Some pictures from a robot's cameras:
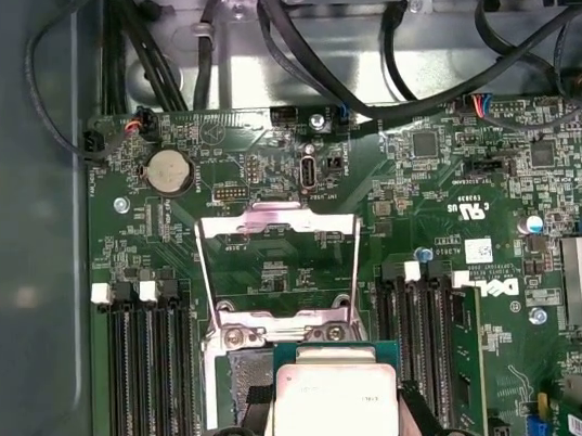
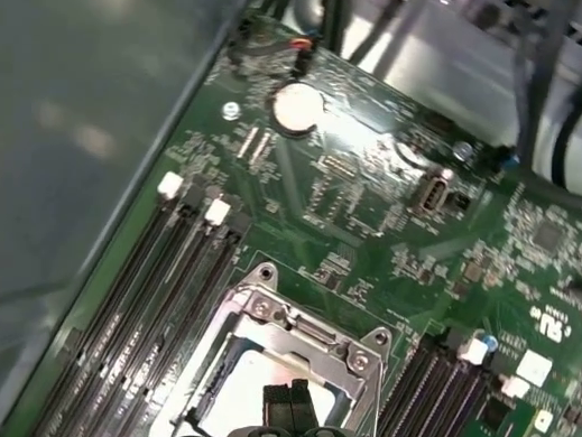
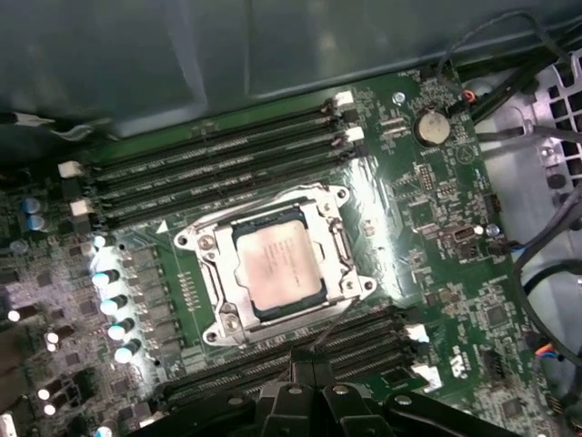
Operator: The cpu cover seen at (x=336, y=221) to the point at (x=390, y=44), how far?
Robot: Looks like 9.7 centimetres.
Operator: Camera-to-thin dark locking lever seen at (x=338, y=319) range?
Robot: Maybe 20.9 centimetres.
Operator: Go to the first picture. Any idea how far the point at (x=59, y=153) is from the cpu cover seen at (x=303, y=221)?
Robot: Just about 11.1 centimetres.
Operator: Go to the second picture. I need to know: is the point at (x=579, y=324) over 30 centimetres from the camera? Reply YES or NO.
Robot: NO.
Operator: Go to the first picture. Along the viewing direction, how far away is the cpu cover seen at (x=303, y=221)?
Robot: Approximately 20.3 centimetres.
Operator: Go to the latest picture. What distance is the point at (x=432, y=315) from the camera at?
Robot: The camera is 21.8 centimetres from the point at (x=432, y=315).
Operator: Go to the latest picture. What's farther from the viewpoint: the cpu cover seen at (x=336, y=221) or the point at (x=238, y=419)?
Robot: The cpu cover seen at (x=336, y=221), I'd say.
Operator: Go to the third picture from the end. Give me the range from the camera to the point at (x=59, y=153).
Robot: The depth is 19.2 centimetres.
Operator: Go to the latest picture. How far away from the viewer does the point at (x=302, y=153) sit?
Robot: About 20.8 centimetres from the camera.
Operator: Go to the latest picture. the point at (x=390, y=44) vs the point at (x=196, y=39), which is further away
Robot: Looks like the point at (x=390, y=44).
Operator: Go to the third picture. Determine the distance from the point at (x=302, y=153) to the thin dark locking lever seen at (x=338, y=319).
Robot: It's about 9.8 centimetres.
